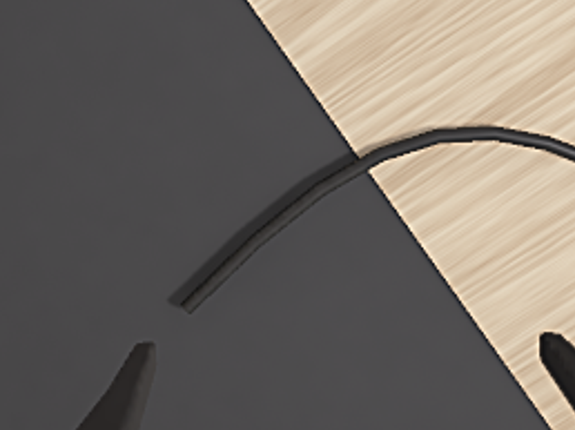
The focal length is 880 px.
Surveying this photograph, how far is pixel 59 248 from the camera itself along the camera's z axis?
0.32 meters

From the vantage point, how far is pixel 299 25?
300 mm

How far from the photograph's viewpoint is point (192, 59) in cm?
30.3

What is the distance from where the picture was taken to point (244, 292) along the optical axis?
0.33 m

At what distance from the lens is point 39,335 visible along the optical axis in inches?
12.98
